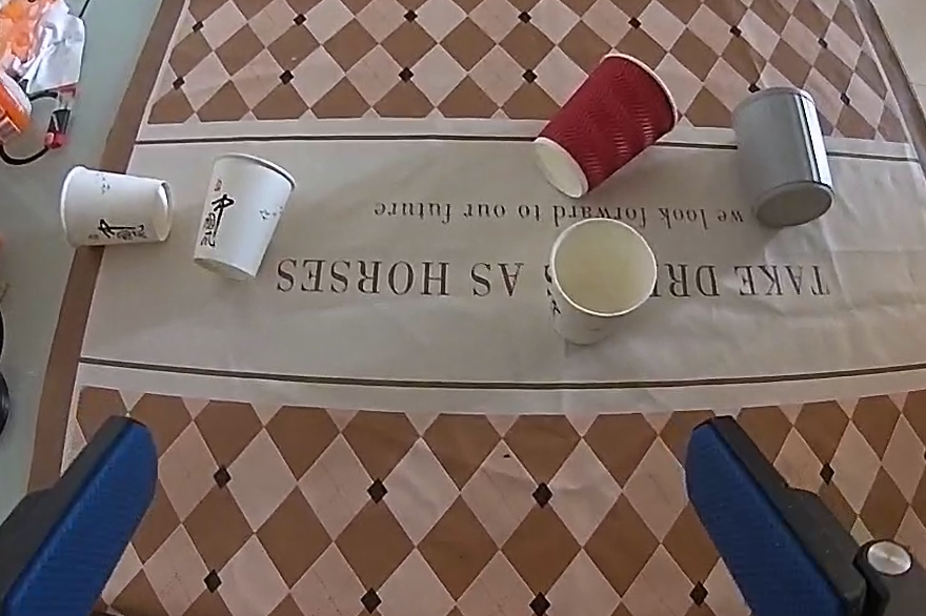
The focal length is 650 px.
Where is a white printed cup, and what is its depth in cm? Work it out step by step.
Location: (243, 217)
Endpoints: (218, 269), (260, 158)
Size in the image = sqrt((260 - 218)^2 + (269 - 158)^2) = 119 px
Actual size: about 9.8 cm
Depth = focal length * actual size / size in the image = 650 * 9.8 / 119 = 53.5 cm
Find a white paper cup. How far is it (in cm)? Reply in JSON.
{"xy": [601, 280], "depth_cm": 45.7}
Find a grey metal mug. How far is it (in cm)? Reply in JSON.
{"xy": [781, 171], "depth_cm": 49.2}
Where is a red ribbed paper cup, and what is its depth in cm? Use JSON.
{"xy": [607, 137], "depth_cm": 52.3}
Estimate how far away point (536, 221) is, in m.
0.562
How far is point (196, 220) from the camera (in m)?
0.584
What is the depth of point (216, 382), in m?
0.511
